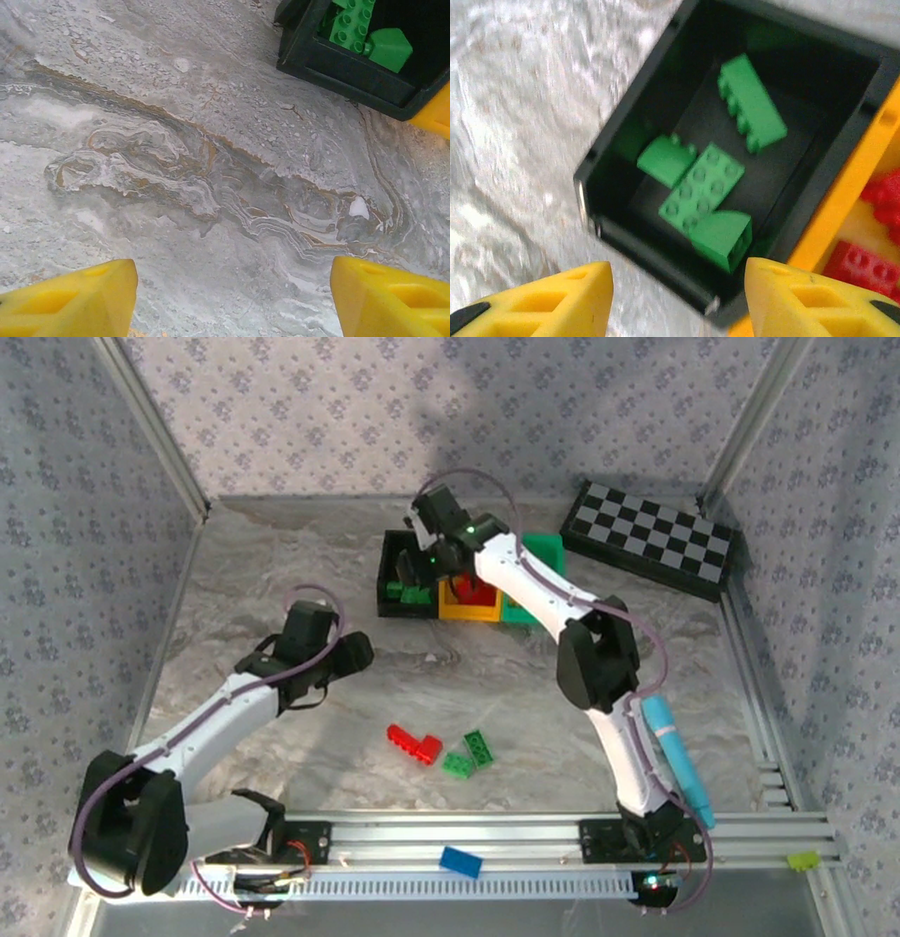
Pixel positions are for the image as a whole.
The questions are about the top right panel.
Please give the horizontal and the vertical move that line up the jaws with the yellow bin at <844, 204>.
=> 3.0 inches right / 0.2 inches up
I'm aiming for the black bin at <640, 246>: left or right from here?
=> Left
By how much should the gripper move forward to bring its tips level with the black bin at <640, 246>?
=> About 2.8 inches
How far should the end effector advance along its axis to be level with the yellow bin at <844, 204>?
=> About 1.4 inches
